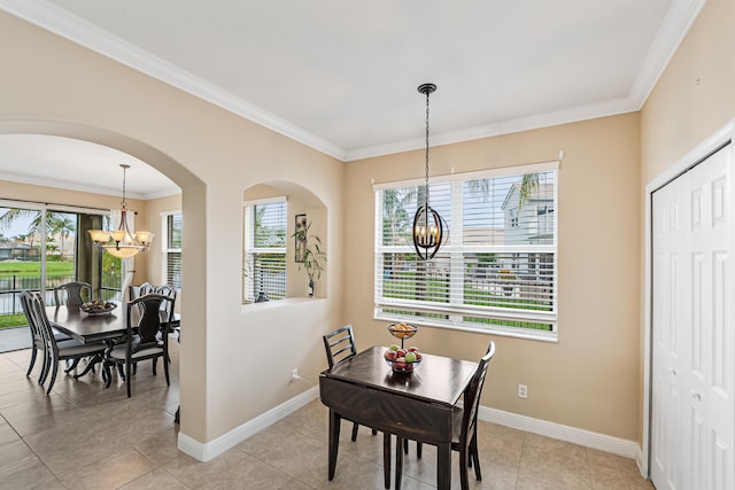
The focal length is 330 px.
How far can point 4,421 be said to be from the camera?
2.98 meters

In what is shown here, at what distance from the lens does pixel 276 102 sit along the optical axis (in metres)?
2.76

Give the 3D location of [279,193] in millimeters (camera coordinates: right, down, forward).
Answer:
(-1256, -739, 4695)

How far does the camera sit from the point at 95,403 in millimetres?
3369

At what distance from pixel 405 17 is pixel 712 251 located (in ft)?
6.24

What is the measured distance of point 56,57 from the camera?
177 cm

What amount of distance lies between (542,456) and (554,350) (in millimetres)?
830

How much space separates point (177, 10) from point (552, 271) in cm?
326

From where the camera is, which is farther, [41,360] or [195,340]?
[41,360]

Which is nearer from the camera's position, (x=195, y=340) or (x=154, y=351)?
(x=195, y=340)

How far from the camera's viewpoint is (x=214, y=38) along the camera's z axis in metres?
1.93

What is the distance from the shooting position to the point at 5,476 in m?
2.25

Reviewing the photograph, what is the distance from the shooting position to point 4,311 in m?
5.58

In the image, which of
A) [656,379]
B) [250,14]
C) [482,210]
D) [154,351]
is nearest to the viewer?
[250,14]

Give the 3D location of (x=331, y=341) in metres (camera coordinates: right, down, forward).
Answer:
(-0.42, 1.13, 3.85)

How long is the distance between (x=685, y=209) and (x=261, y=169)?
301cm

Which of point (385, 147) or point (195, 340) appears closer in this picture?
point (195, 340)

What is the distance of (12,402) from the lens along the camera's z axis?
132 inches

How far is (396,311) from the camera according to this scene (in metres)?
3.73

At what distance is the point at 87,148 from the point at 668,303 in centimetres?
577

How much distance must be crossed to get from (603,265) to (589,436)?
141cm

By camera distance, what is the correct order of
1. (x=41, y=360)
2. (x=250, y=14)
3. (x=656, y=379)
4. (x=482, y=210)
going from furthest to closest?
(x=41, y=360) > (x=482, y=210) > (x=656, y=379) > (x=250, y=14)

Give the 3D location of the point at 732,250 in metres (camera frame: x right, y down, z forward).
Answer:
(1.46, 0.02, 1.31)
